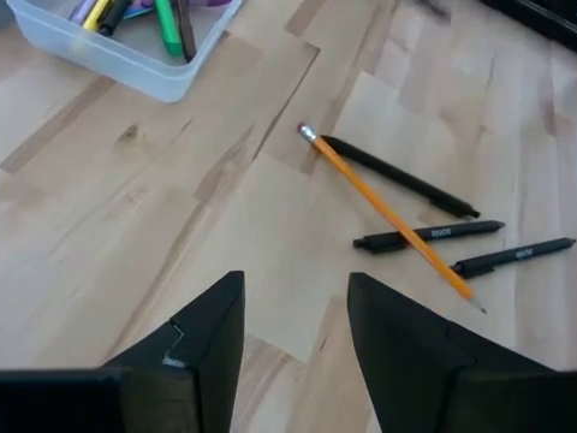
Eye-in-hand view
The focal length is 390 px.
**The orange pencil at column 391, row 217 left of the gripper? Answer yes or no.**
No

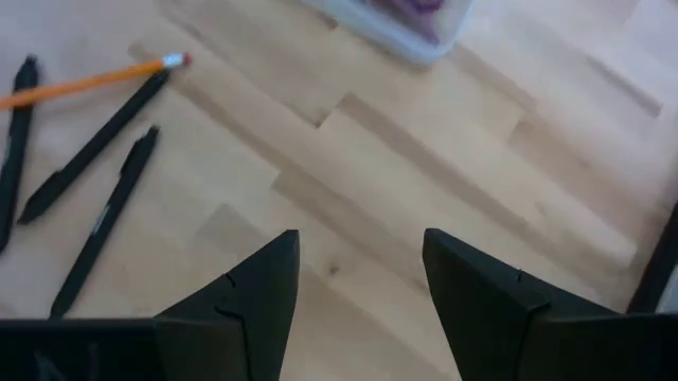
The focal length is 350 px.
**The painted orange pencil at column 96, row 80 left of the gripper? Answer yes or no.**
Yes

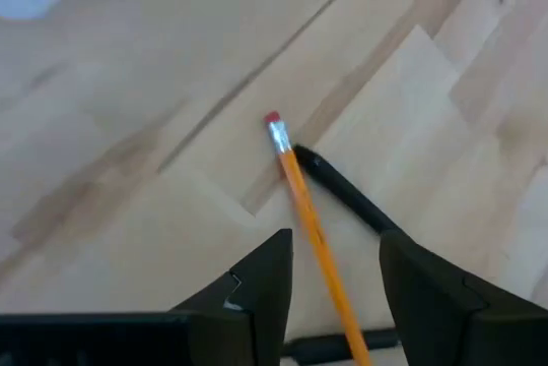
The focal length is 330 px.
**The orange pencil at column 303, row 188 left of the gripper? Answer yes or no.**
Yes

